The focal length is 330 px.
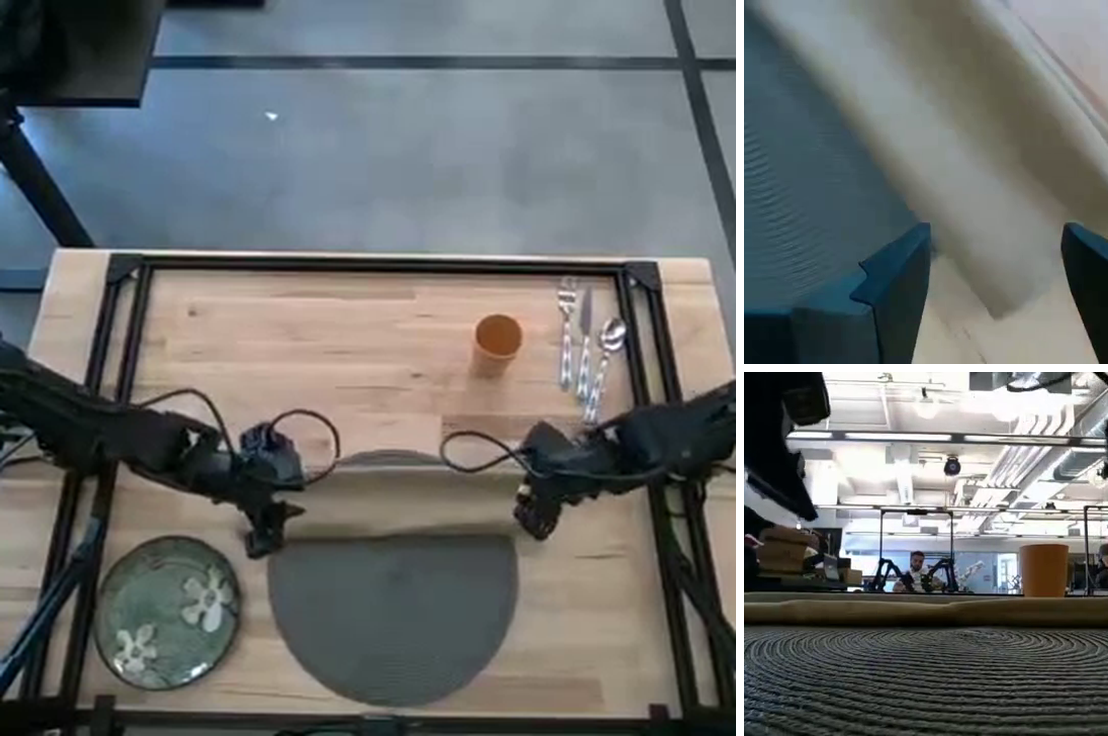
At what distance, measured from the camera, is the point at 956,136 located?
7.37 inches

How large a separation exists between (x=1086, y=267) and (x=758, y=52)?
0.760ft

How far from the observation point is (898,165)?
0.199 m

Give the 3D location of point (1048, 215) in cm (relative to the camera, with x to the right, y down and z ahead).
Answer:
(6.9, 1.8, 17.6)

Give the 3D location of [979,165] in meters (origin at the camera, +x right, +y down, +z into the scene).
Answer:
(0.031, -0.010, 0.186)

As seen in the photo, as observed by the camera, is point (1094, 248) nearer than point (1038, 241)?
Yes

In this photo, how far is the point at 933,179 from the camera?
196 millimetres

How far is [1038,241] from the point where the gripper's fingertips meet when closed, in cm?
8.5

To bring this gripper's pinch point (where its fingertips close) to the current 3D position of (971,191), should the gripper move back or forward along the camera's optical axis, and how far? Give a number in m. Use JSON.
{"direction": "forward", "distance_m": 0.084}

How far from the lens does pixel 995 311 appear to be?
0.192 meters

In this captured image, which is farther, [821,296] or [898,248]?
[898,248]

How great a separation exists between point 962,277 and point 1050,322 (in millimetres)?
57

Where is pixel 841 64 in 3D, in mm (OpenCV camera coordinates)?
(-50, -71, 205)

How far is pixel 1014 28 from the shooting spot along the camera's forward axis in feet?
0.556

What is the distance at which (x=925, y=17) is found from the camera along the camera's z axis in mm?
185

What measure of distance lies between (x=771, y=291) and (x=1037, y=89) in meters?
0.215

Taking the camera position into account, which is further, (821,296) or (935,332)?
(935,332)

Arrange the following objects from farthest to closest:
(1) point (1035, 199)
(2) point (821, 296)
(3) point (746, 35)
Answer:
(3) point (746, 35), (1) point (1035, 199), (2) point (821, 296)

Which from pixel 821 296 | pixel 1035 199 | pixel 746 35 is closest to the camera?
pixel 821 296

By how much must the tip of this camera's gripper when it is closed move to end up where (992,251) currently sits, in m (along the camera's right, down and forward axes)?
(0.014, 0.022, 0.083)

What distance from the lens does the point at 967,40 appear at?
178 millimetres

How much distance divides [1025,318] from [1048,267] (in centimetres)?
3.5

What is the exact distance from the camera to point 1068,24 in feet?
0.529

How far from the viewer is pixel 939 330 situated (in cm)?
20.6

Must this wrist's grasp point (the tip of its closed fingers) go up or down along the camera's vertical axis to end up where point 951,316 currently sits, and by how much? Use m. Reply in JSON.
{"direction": "down", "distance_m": 0.064}

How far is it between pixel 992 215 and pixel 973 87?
7.3 centimetres

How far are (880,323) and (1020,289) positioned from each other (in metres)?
0.146
